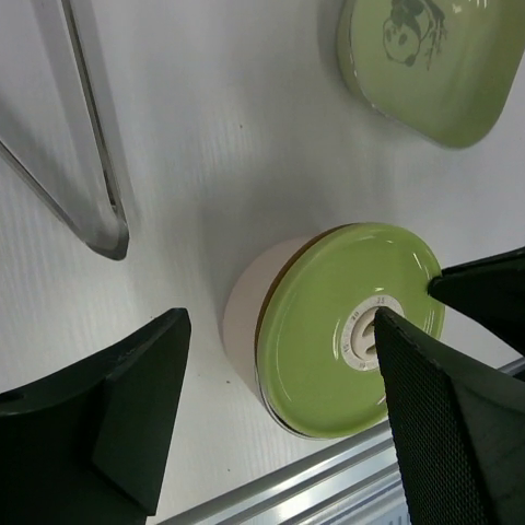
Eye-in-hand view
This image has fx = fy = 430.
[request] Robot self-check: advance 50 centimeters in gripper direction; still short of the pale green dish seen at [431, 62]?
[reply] no
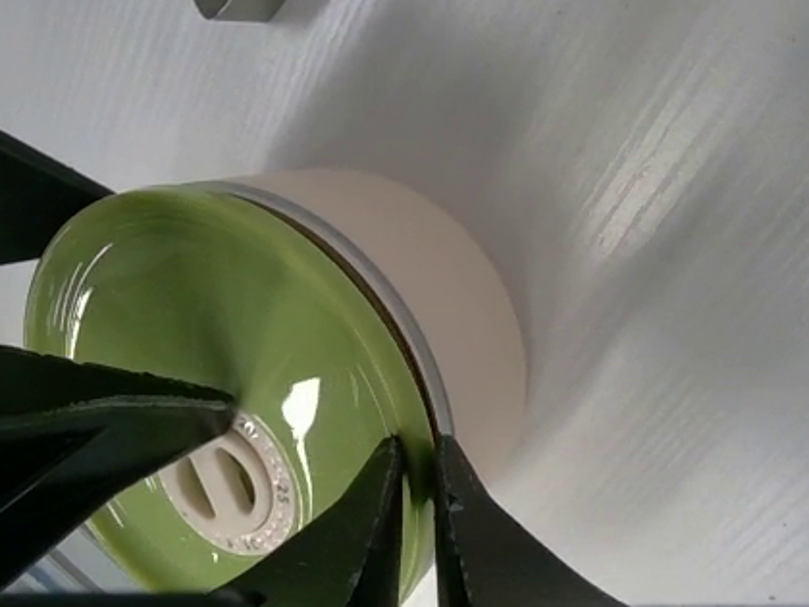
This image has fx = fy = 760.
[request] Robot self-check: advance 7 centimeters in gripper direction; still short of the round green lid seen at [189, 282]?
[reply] no
